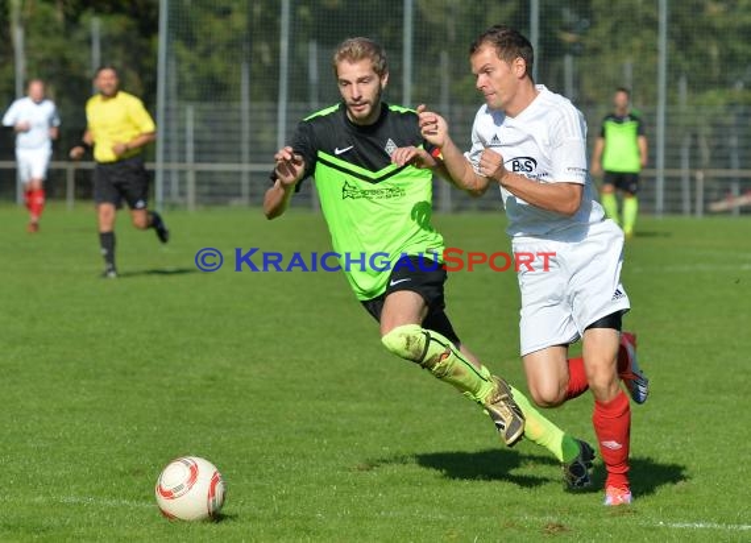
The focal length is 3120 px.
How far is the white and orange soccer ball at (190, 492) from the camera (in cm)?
1245.3
